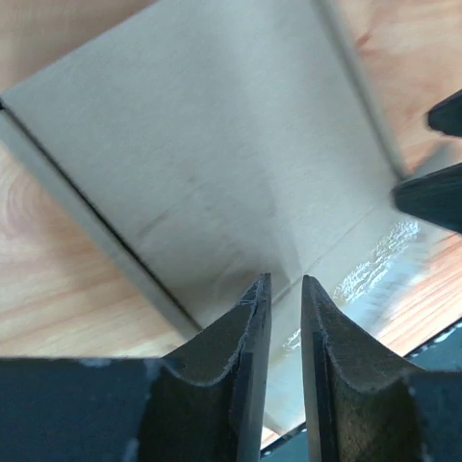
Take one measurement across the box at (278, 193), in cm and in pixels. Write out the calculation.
Actual span ≈ 13.2 cm
Edge pixels: (121, 24), (366, 288)
Apparent span = √((366 - 121)² + (288 - 24)²) = 360 px
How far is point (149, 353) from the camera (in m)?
0.196
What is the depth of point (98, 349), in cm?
18.3
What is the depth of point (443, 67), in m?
0.267
